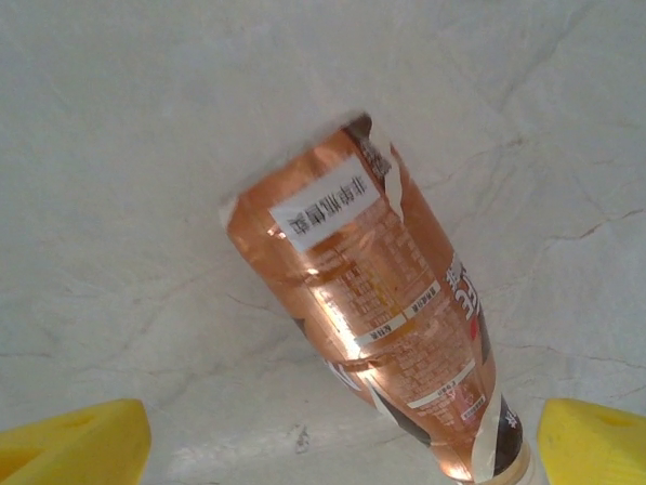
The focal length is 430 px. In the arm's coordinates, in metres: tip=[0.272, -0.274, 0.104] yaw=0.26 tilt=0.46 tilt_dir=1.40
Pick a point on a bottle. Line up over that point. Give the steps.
Bottle: at (335, 226)
Where the gripper would land: (301, 339)
Error right in the picture ≈ 0.003 m
Error up in the picture ≈ 0.044 m
Picture right, in the arm's axes = (cos(yaw), sin(yaw)) = (cos(0.26), sin(0.26)) = (0.966, 0.257)
Picture up, in the arm's axes = (-sin(yaw), cos(yaw)) = (-0.257, 0.966)
Move = error right × picture right + error up × picture up = 0.003 × (0.966, 0.257) + 0.044 × (-0.257, 0.966) = (-0.008, 0.043) m
New position = tip + move = (0.272, -0.274) + (-0.008, 0.043) = (0.264, -0.231) m
Distance to move = √((-0.008)² + 0.043²) = 0.044 m
Lined up already (within 0.02 m)? 0.044 ≥ 0.02, so no
